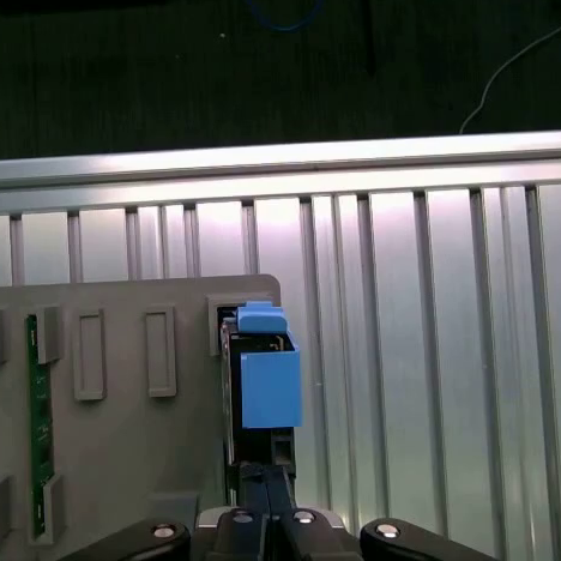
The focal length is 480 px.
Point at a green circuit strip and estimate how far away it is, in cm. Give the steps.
Pixel: (42, 441)
Edges: (37, 334), (43, 531)
Size in pixels = √((43 − 37)² + (531 − 334)²) = 197 px
Actual size ≈ 12.2 cm
Depth = focal length × actual size / size in pixels = 480 × 12.2 / 197 = 29.7 cm
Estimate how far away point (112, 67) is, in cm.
111.2
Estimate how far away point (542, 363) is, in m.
0.326
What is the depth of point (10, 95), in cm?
110.5
